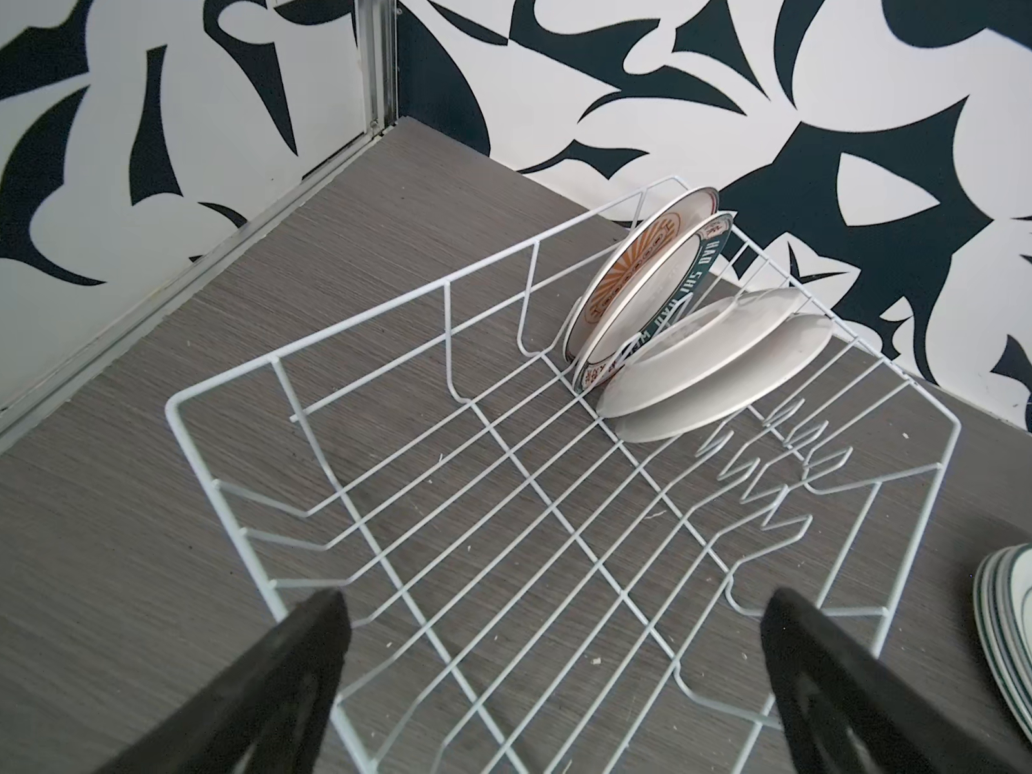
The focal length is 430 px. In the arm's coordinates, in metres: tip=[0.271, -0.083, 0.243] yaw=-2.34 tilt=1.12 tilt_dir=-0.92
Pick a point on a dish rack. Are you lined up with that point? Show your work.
Dish rack: at (503, 496)
Where the gripper would land, going straight down: (440, 677)
Error right in the picture ≈ 0.034 m
Error up in the picture ≈ 0.113 m
Picture right, in the arm's axes = (cos(yaw), sin(yaw)) = (cos(-2.34), sin(-2.34)) = (-0.696, -0.718)
Picture up, in the arm's axes = (-sin(yaw), cos(yaw)) = (0.718, -0.696)
Move = error right × picture right + error up × picture up = 0.034 × (-0.696, -0.718) + 0.113 × (0.718, -0.696) = (0.057, -0.103) m
New position = tip + move = (0.271, -0.083) + (0.057, -0.103) = (0.328, -0.186) m
Length of the move = √(0.057² + (-0.103)²) = 0.118 m
Lined up (within 0.02 m)? 0.118 ≥ 0.02, so no
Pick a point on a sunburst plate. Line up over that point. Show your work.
Sunburst plate: at (634, 261)
Where the gripper would land, going straight down: (440, 677)
Error right in the picture ≈ 0.094 m
Error up in the picture ≈ 0.233 m
Picture right, in the arm's axes = (cos(yaw), sin(yaw)) = (cos(-2.34), sin(-2.34)) = (-0.696, -0.718)
Picture up, in the arm's axes = (-sin(yaw), cos(yaw)) = (0.718, -0.696)
Move = error right × picture right + error up × picture up = 0.094 × (-0.696, -0.718) + 0.233 × (0.718, -0.696) = (0.102, -0.230) m
New position = tip + move = (0.271, -0.083) + (0.102, -0.230) = (0.373, -0.313) m
Length of the move = √(0.102² + (-0.230)²) = 0.252 m
Already lined up (within 0.02 m)? 0.252 ≥ 0.02, so no
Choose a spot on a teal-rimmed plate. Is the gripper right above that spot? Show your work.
Teal-rimmed plate: at (702, 268)
Where the gripper would land, going straight down: (440, 677)
Error right in the picture ≈ 0.192 m
Error up in the picture ≈ 0.297 m
Picture right, in the arm's axes = (cos(yaw), sin(yaw)) = (cos(-2.34), sin(-2.34)) = (-0.696, -0.718)
Picture up, in the arm's axes = (-sin(yaw), cos(yaw)) = (0.718, -0.696)
Move = error right × picture right + error up × picture up = 0.192 × (-0.696, -0.718) + 0.297 × (0.718, -0.696) = (0.080, -0.345) m
New position = tip + move = (0.271, -0.083) + (0.080, -0.345) = (0.351, -0.428) m
Length of the move = √(0.080² + (-0.345)²) = 0.354 m
Lined up (within 0.02 m)? 0.354 ≥ 0.02, so no
